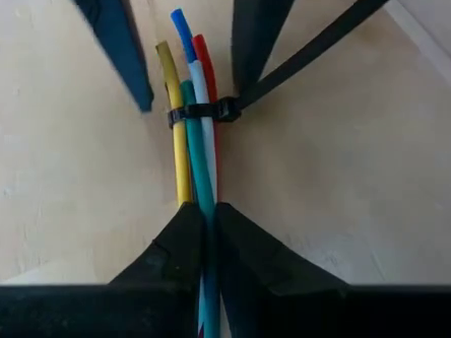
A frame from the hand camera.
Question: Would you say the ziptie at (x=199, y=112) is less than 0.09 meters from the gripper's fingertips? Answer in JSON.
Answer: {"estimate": true}

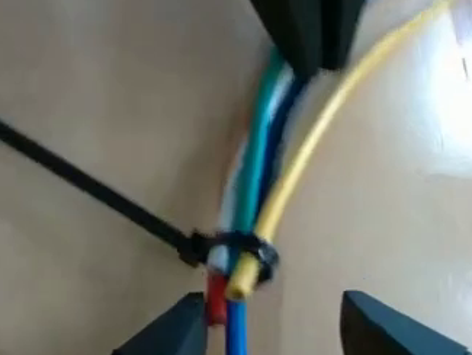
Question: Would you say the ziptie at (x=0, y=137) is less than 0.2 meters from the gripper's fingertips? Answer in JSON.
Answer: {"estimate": true}

